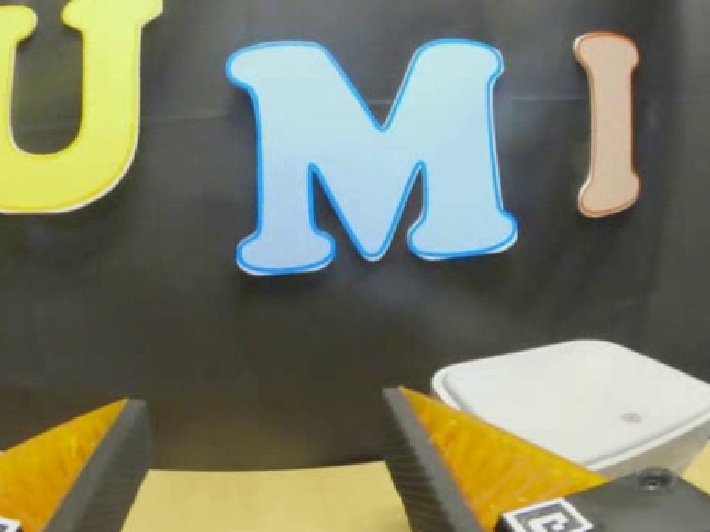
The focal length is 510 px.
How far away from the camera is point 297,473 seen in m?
0.601

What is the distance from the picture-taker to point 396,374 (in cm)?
61.6

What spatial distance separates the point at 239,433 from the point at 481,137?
496mm

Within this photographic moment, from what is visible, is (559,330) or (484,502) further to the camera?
(559,330)

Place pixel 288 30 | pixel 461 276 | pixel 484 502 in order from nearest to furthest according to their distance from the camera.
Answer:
pixel 484 502 → pixel 288 30 → pixel 461 276

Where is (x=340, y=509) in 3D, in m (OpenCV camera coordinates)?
(-0.002, 0.318, 0.516)

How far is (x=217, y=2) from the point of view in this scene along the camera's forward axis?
462mm

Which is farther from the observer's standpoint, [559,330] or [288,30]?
[559,330]

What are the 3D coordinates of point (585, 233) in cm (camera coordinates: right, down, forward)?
(28.6, -3.4, 57.7)

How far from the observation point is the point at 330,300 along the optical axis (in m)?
0.568

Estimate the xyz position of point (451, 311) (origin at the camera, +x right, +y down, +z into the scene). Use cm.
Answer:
(11.8, 6.5, 60.4)

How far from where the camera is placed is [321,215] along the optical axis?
0.529m

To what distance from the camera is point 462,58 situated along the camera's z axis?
1.692 ft

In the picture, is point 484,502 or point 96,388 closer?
point 484,502

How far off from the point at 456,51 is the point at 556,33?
136 millimetres

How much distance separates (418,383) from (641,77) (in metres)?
0.526

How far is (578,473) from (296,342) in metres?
0.492

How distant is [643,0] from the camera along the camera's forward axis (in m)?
0.511

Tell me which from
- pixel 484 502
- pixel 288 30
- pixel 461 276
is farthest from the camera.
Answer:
pixel 461 276

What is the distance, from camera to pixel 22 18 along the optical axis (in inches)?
16.32

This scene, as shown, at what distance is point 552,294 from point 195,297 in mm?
421

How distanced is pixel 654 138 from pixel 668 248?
0.172 meters

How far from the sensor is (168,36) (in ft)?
1.517
